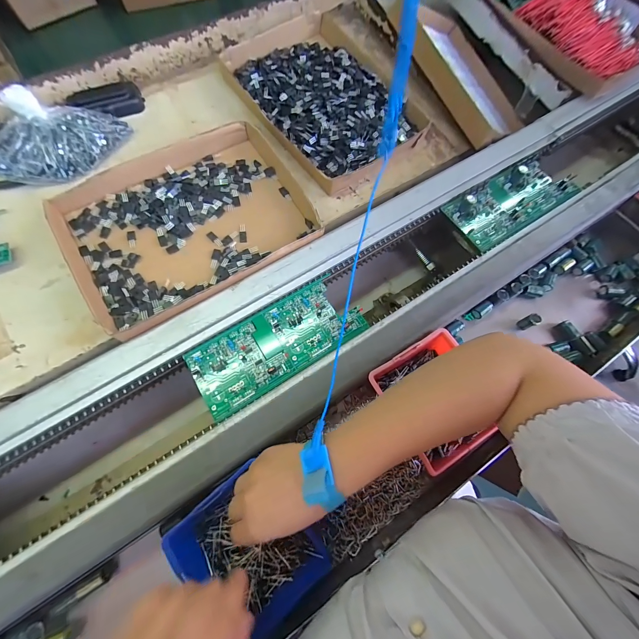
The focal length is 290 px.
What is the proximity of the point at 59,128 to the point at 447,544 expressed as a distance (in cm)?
68.3

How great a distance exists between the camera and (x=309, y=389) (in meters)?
0.34

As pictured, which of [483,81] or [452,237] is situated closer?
[452,237]

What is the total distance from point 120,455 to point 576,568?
20.42 inches

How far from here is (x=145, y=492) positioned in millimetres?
298

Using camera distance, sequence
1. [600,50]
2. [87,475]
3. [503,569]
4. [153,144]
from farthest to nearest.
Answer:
[600,50] → [153,144] → [87,475] → [503,569]

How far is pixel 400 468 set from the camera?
35.1cm

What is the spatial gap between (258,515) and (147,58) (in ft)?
2.24

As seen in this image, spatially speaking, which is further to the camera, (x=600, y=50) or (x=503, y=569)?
(x=600, y=50)

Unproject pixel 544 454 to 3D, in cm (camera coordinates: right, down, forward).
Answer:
(16.5, 9.9, 21.0)

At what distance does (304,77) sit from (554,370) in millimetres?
560

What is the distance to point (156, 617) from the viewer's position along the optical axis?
0.18 meters

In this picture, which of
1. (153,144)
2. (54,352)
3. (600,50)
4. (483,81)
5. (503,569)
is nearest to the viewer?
(503,569)

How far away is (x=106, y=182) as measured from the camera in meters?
0.41

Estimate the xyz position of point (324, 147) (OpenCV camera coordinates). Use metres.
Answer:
(0.007, -0.277, 0.462)

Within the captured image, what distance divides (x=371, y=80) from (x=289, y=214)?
29.6cm

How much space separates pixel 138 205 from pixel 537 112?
0.77 m

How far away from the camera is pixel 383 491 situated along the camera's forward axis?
0.34 meters

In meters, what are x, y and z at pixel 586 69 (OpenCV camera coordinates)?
(0.458, -0.430, 0.492)

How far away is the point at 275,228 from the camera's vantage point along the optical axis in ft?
1.41

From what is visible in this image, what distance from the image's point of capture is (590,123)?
54.6 cm

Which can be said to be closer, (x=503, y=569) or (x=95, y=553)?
(x=503, y=569)

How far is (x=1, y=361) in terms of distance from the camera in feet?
1.16
